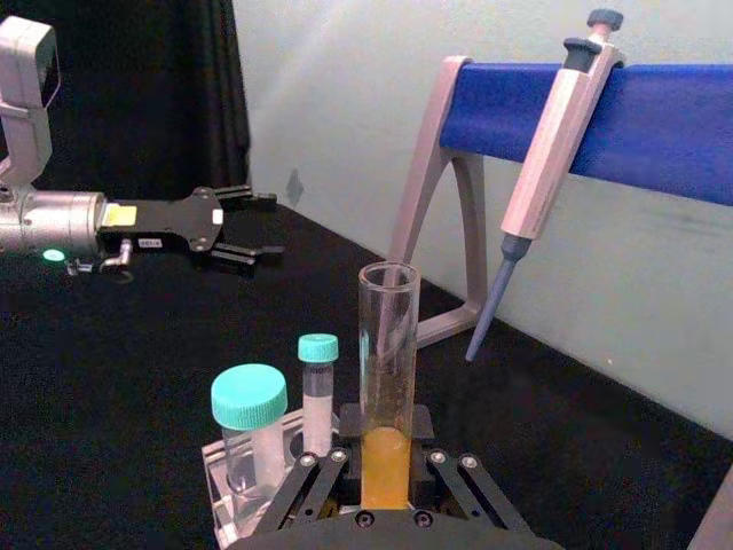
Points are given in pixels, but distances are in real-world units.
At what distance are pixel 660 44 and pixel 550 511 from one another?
1.156 feet

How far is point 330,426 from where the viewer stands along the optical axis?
248 millimetres

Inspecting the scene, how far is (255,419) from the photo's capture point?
0.196 metres

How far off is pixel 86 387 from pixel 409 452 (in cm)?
36.2

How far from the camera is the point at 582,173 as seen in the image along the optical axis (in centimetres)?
28.3

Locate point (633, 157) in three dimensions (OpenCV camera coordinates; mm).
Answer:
(157, -68, 260)

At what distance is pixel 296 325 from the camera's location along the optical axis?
1.634ft

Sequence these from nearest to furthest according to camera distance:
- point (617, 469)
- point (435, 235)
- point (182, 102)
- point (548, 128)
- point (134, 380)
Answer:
point (548, 128), point (617, 469), point (134, 380), point (435, 235), point (182, 102)

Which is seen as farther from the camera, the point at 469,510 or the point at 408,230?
the point at 408,230

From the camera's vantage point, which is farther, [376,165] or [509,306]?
[376,165]

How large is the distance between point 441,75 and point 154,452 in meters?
0.372

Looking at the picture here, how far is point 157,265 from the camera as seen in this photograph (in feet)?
2.086

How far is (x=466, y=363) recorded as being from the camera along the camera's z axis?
1.466 feet

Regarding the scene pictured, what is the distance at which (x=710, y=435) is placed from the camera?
0.362 metres

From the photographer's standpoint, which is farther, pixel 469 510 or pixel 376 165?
pixel 376 165

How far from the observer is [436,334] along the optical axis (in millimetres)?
475

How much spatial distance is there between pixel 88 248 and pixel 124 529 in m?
0.217

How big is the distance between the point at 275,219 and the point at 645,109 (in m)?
0.676

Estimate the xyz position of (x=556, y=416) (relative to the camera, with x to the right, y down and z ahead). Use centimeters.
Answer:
(16.2, 11.9, 37.9)

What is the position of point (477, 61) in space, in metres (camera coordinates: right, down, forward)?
(0.121, -0.228, 0.478)

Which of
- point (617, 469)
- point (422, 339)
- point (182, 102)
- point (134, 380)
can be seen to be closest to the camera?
point (617, 469)

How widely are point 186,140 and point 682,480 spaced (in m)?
0.977

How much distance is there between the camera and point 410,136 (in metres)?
0.587
